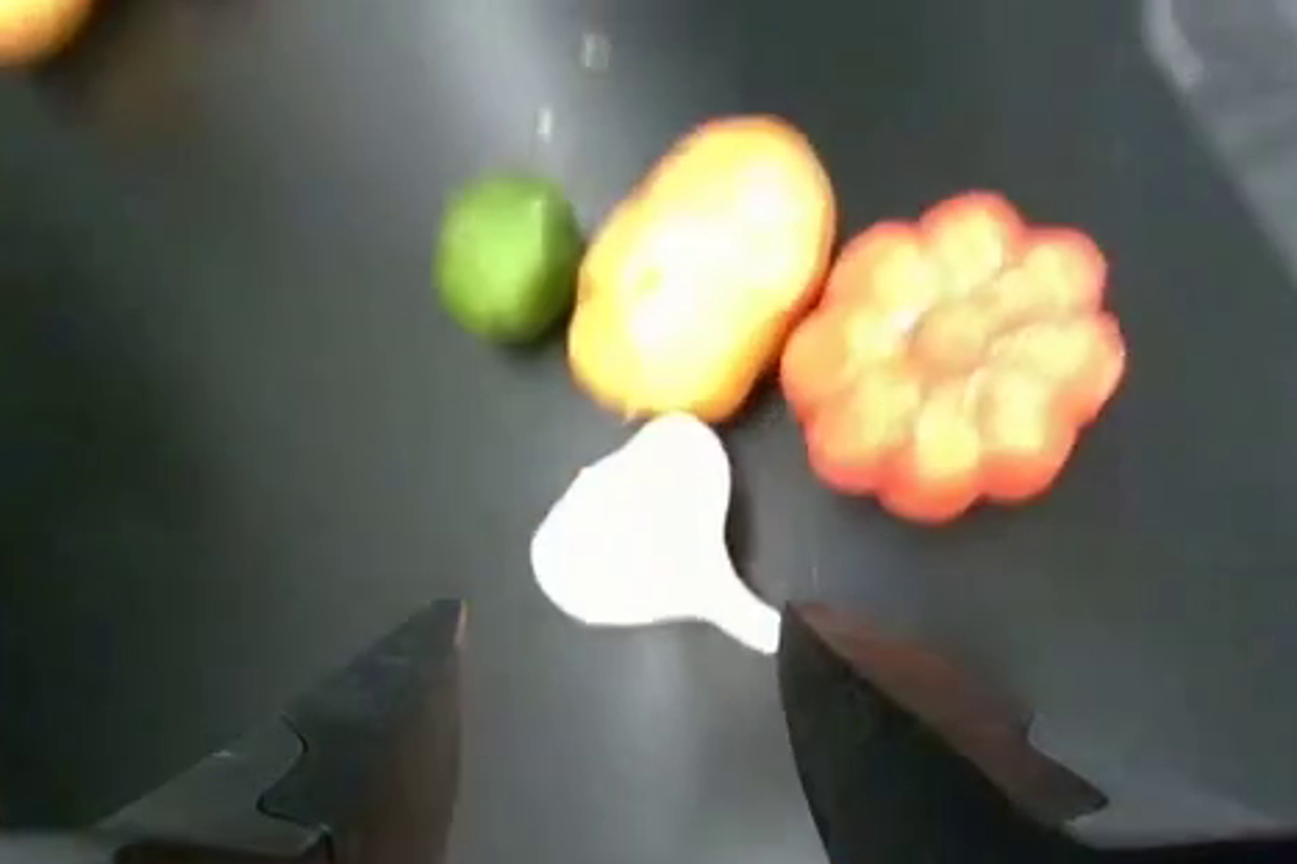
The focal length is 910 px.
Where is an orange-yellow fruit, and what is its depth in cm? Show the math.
Location: (704, 256)
Opposite edges: (617, 410), (790, 125)
Span in pixels = √((790 − 617)² + (410 − 125)²) = 333 px
Real span ≈ 9.2 cm
Depth = focal length × real span / span in pixels = 910 × 9.2 / 333 = 25.1 cm
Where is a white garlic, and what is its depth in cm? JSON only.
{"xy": [645, 529], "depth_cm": 24.7}
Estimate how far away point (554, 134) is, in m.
0.315
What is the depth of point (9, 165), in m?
0.396
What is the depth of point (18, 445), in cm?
36.8
